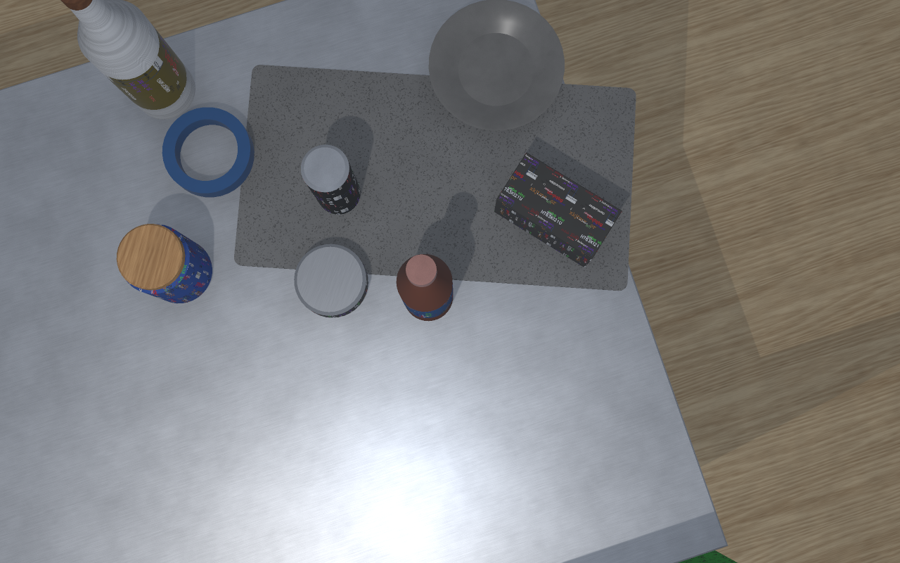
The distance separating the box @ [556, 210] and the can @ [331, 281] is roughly 0.274 metres.
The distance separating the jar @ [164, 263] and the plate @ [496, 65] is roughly 0.468 metres.
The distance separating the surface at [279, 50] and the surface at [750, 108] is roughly 1.257 metres.
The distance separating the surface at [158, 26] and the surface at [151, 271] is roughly 1.278 metres.
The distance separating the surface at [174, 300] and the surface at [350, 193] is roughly 0.241 metres.
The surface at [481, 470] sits 1.173 metres from the camera.
